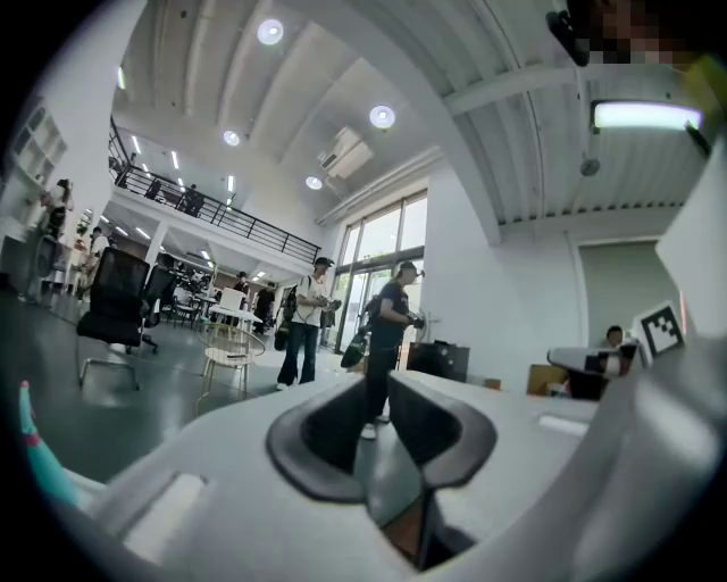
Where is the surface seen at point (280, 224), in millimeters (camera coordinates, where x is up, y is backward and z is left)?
(2236, -5558, 3249)

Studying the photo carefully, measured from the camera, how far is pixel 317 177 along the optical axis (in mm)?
5300

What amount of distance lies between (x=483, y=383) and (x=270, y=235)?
6799mm

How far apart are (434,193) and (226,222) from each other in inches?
247.19

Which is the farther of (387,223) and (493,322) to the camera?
(387,223)

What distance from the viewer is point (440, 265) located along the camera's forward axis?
2958 millimetres

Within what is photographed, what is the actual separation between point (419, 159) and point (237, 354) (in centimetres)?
490.8

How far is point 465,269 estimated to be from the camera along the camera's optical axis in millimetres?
2603

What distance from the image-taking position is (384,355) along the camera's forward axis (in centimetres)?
150.4

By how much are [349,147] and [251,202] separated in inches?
148.10

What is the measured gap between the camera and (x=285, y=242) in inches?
223.05

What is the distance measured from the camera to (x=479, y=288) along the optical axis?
7.744ft

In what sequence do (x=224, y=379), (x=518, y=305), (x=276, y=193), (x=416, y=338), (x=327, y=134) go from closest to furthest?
(x=224, y=379) → (x=518, y=305) → (x=416, y=338) → (x=327, y=134) → (x=276, y=193)

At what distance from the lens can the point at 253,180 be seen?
15.544 feet

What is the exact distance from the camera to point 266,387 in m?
1.64

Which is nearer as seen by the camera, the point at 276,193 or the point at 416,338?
the point at 416,338

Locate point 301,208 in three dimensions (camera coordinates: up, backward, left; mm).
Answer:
(3000, -6001, 2641)

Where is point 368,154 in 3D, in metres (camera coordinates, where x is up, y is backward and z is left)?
(3.594, -3.970, 0.050)

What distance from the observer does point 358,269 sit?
16.211ft

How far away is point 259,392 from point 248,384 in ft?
0.72

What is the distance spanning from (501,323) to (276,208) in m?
7.05

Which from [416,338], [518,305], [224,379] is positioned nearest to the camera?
[224,379]

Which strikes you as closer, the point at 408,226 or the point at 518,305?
the point at 518,305
